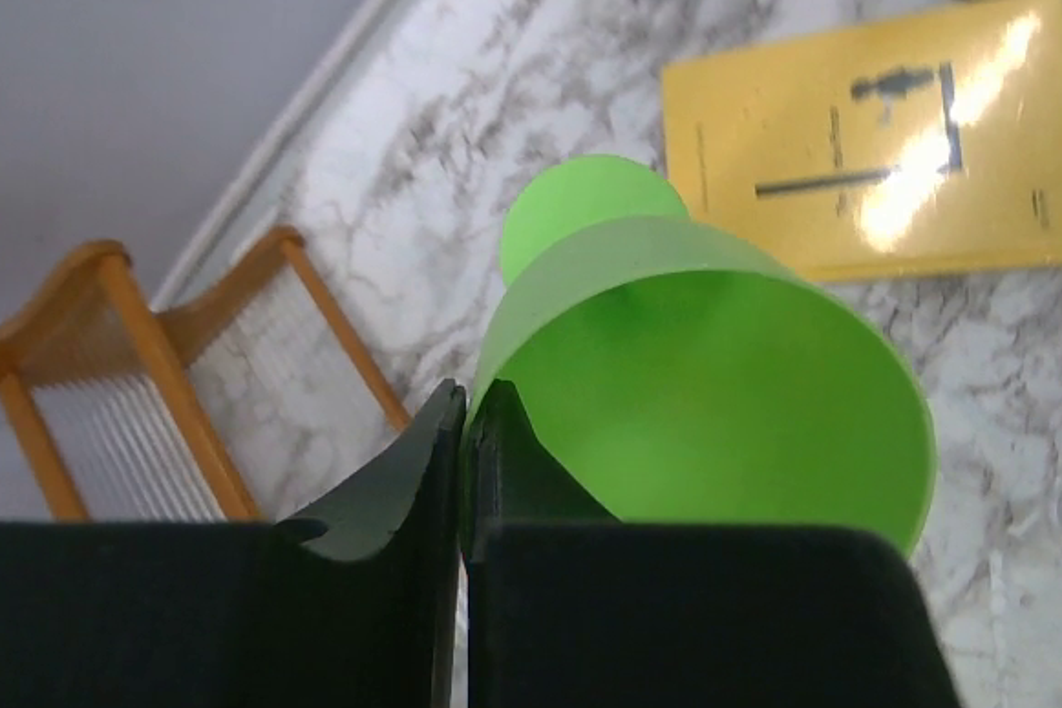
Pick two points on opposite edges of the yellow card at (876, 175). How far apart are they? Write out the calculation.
Real size ≈ 14.6 cm
Opposite edges: (861, 25), (887, 275)
Size in pixels = sqrt((887 - 861)^2 + (275 - 25)^2) = 251 px
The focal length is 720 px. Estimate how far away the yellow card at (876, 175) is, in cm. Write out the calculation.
Depth = focal length * real size / size in pixels = 720 * 14.6 / 251 = 41.9 cm
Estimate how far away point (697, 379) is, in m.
0.183
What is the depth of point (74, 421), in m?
0.554
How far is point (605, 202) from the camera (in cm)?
26.6
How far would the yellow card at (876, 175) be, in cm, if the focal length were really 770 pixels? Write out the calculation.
Depth = focal length * real size / size in pixels = 770 * 14.6 / 251 = 44.8 cm
